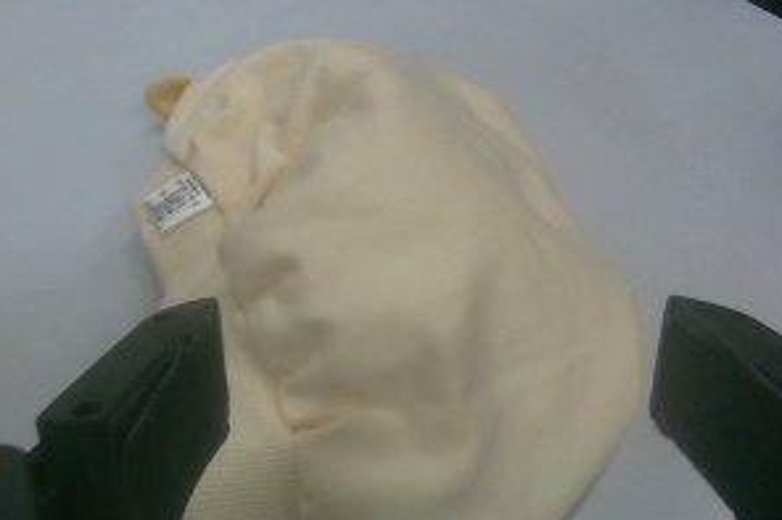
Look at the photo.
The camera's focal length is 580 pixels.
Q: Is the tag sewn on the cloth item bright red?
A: No, it's white with dark printing.
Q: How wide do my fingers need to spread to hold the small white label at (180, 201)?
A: About 20 millimetres.
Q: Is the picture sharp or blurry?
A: Somewhat blurry.
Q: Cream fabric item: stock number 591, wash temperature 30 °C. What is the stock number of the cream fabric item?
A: 591
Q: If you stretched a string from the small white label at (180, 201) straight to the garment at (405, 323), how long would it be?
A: About 104 millimetres.
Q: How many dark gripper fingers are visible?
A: Two.
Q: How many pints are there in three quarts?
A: There are six pints in three quarts.
